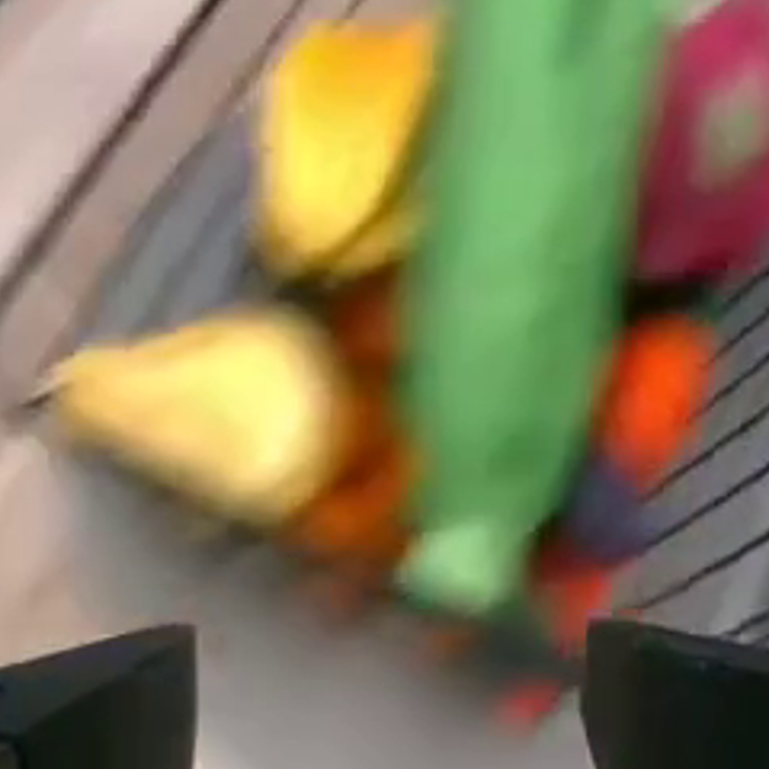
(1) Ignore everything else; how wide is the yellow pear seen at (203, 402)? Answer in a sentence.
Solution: In reality, the yellow pear seen at (203, 402) is 6.1 centimetres wide.
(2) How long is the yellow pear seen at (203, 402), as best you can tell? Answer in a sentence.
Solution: The length of the yellow pear seen at (203, 402) is about 9.5 centimetres.
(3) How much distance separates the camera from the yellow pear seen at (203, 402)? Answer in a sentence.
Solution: Seen from the camera, the yellow pear seen at (203, 402) lies at a depth of 34.2 centimetres.
